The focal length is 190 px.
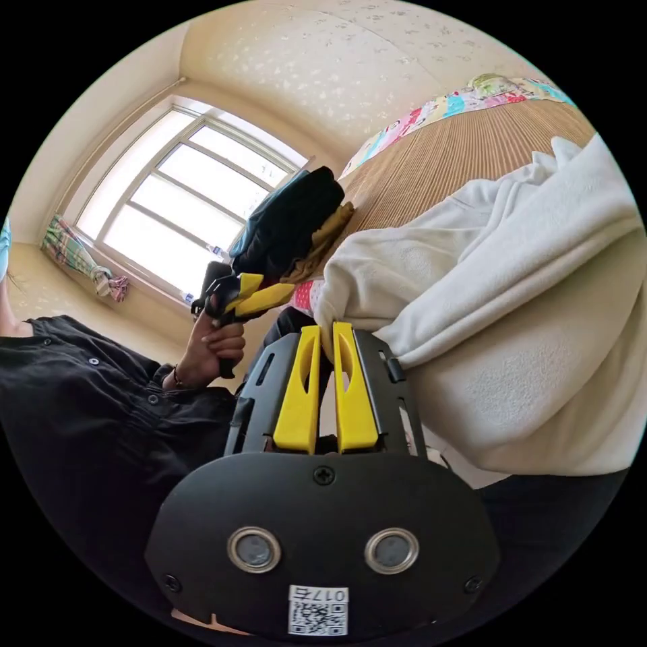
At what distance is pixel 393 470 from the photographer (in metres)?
0.044

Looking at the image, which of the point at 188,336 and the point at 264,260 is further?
the point at 188,336

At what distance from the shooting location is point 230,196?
4.833 feet

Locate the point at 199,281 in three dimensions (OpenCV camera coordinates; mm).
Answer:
(-1166, -466, 1551)

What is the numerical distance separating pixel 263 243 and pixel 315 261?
0.166 meters

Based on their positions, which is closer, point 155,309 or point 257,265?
point 257,265

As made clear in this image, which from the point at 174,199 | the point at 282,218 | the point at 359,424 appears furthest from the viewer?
the point at 174,199

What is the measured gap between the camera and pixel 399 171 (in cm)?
42.0

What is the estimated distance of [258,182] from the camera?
60.32 inches

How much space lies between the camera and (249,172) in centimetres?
145.6

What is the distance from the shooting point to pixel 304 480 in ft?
0.141

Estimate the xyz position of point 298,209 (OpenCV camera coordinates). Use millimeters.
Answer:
(-74, -371, 511)

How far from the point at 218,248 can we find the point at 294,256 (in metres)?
1.355

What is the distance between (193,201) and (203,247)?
50.2 centimetres

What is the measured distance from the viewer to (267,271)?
62.3cm

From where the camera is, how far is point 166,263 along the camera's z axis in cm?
137.4

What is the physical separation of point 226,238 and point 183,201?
63.1 cm

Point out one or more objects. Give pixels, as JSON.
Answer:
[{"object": "bright window", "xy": [175, 216]}, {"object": "brown striped bamboo bed mat", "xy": [465, 147]}]
